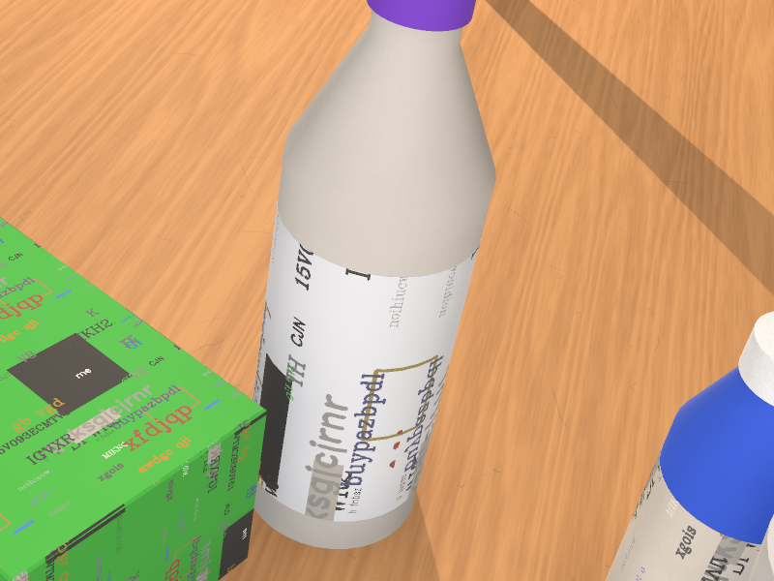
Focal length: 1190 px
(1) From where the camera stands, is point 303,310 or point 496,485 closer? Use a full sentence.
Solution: The nearer to the camera, of point 303,310 and point 496,485, is point 303,310.
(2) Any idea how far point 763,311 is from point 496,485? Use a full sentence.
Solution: Taking depth into account, point 763,311 and point 496,485 are 19.6 centimeters apart.
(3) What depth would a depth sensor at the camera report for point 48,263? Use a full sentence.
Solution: Point 48,263 lies at roughly 40.9 centimeters from the camera.
